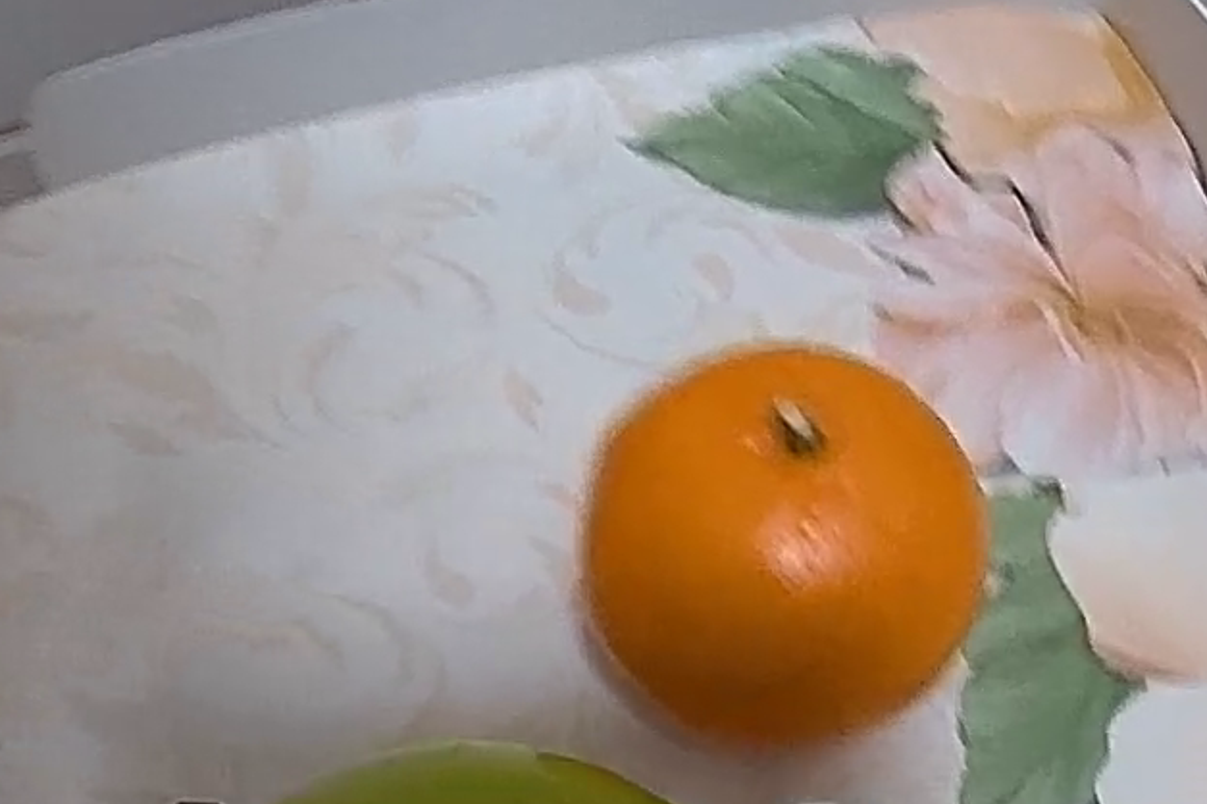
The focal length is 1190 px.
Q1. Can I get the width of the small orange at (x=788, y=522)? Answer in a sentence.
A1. The real-world width of the small orange at (x=788, y=522) is close to 0.06 m.

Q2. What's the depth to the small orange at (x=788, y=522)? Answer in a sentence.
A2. Seen from the camera, the small orange at (x=788, y=522) lies at a depth of 0.15 m.

